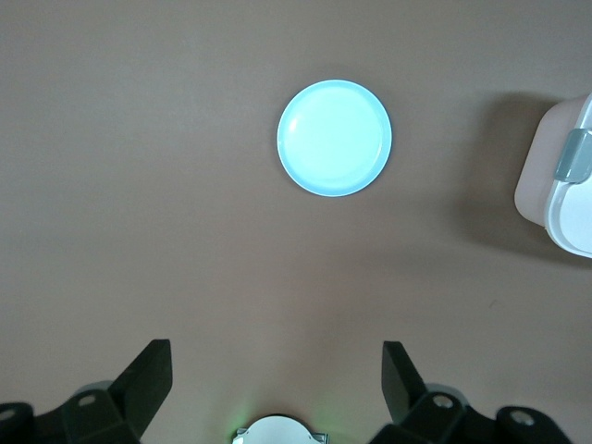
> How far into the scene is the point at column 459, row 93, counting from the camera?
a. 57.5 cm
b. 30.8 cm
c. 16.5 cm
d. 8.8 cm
a. 57.5 cm
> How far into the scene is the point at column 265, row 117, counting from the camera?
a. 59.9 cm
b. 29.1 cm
a. 59.9 cm
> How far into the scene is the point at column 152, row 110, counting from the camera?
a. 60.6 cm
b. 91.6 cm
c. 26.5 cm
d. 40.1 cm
a. 60.6 cm
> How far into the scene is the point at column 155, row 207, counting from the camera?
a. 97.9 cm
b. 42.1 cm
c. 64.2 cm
c. 64.2 cm
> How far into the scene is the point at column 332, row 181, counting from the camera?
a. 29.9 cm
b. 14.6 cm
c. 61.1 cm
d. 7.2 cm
c. 61.1 cm
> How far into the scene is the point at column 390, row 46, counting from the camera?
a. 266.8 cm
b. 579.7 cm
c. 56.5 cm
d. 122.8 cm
c. 56.5 cm
